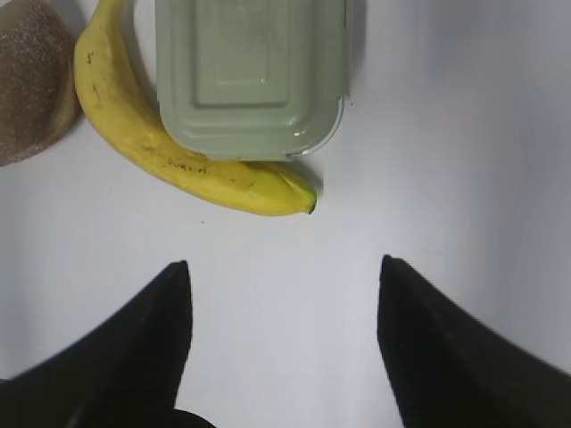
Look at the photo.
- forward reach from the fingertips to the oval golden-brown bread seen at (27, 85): 18.1 cm
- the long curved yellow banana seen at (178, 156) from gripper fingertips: 16.7 cm
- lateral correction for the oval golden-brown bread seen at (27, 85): left
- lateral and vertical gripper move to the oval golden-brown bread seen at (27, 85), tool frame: left: 15.4 cm, up: 2.4 cm
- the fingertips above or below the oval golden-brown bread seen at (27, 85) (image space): below
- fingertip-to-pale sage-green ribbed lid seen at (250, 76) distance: 13.9 cm
